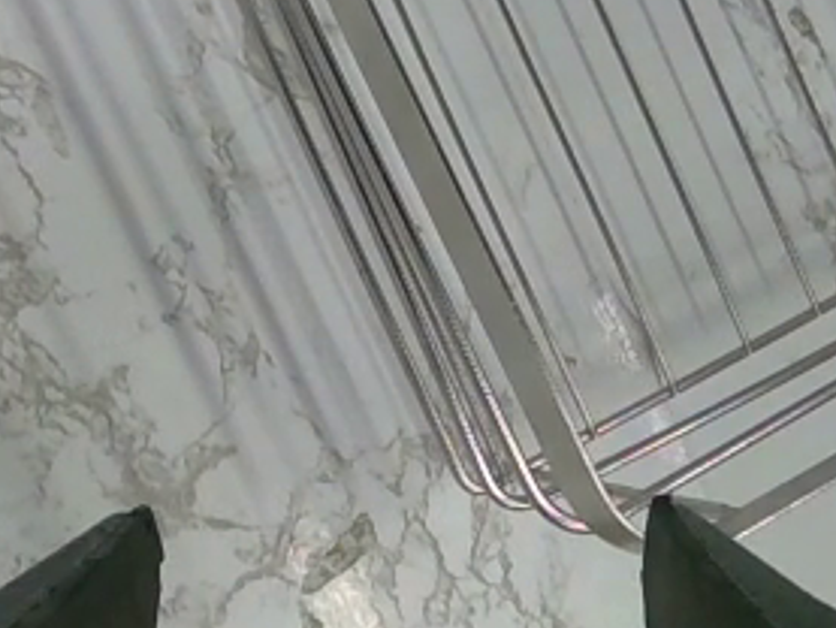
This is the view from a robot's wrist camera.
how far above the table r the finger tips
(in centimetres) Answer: 16.5
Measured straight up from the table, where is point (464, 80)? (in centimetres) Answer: 0.0
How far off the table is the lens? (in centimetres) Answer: 30.5
